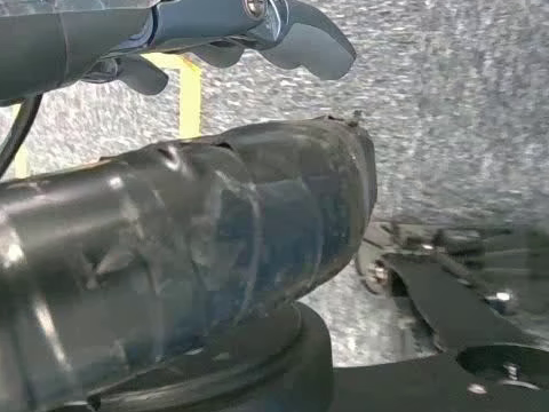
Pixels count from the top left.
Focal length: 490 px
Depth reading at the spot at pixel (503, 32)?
21.8 cm.
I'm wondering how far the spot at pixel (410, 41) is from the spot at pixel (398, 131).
4.4 cm.
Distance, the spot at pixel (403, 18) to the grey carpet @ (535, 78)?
6.6 cm.
